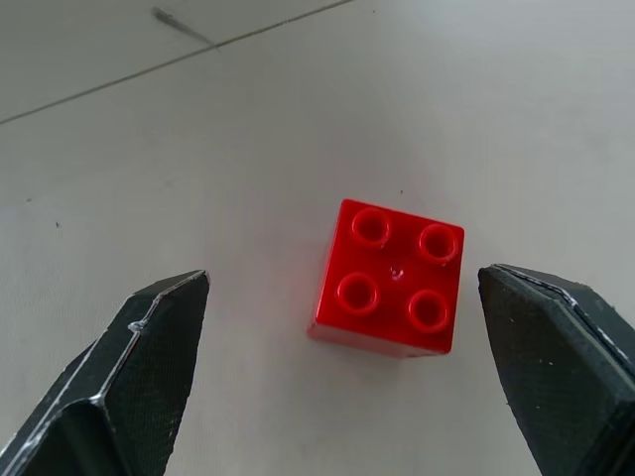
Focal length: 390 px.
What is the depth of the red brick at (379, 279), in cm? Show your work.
Real size ≈ 3.2 cm
Edges: (327, 267), (457, 298)
Size in pixels = sqrt((457 - 327)^2 + (298 - 267)^2) = 134 px
Distance = focal length * real size / size in pixels = 390 * 3.2 / 134 = 9.3 cm
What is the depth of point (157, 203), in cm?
12.5
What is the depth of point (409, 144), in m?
0.138
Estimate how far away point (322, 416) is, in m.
0.107
